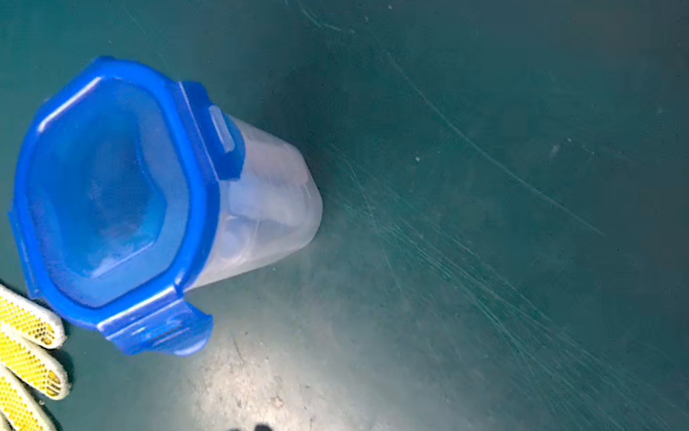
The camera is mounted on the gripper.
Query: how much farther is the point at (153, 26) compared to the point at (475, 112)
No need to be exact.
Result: 0.05 m
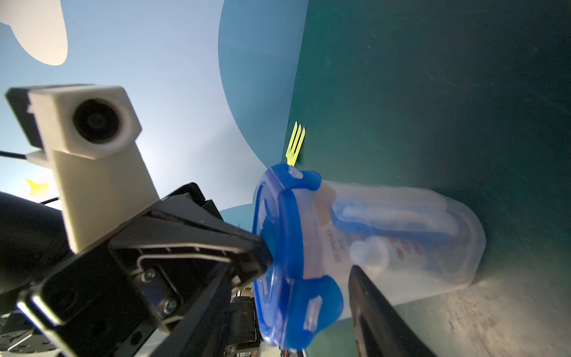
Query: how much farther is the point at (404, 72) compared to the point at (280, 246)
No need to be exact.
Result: 0.11 m
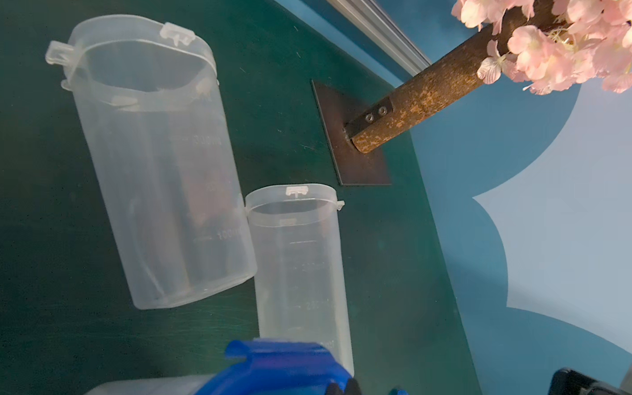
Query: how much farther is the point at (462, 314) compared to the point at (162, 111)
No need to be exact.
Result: 0.39 m
